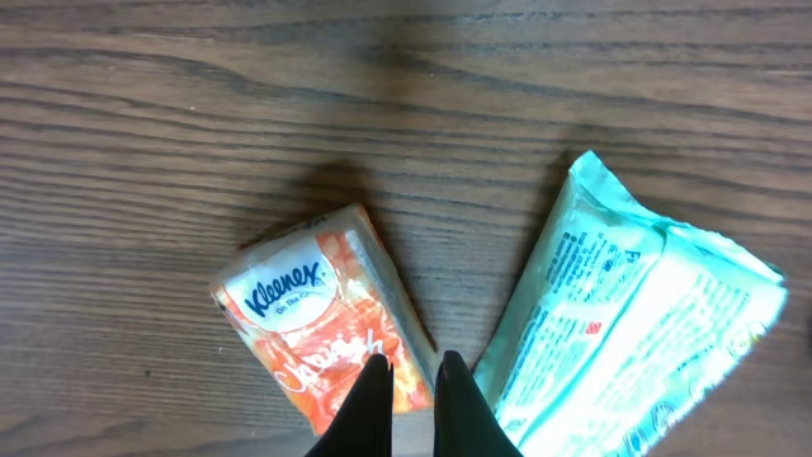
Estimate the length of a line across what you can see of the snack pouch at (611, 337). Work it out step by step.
Physical size ≈ 6.8 cm
Edge pixels: (520, 279), (703, 395)
Size in pixels = √((703 − 520)² + (395 − 279)²) = 217 px
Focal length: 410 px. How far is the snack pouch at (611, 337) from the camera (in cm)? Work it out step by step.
Depth = focal length × physical size ÷ size in pixels = 410 × 6.8 ÷ 217 = 12.8 cm
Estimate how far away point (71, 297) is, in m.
0.16
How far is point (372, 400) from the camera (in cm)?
7.1
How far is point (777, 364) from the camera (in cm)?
16.7
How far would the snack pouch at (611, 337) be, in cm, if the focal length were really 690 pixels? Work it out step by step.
Depth = focal length × physical size ÷ size in pixels = 690 × 6.8 ÷ 217 = 21.6 cm
